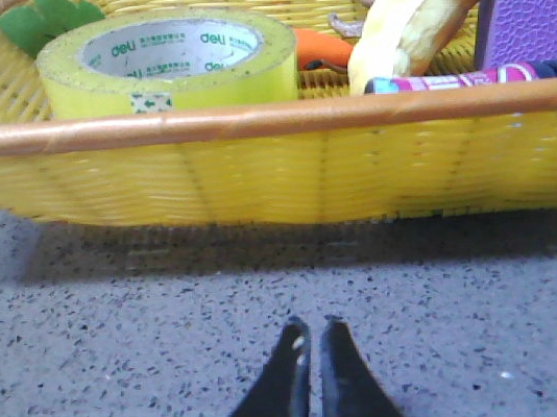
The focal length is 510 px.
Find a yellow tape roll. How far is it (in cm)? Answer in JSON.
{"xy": [174, 58], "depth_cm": 26.7}
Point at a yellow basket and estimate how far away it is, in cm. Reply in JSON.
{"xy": [324, 157], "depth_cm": 15.6}
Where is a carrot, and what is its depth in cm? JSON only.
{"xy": [316, 46], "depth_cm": 30.2}
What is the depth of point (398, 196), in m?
0.182
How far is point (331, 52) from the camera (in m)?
0.304
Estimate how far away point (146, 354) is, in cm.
16.5
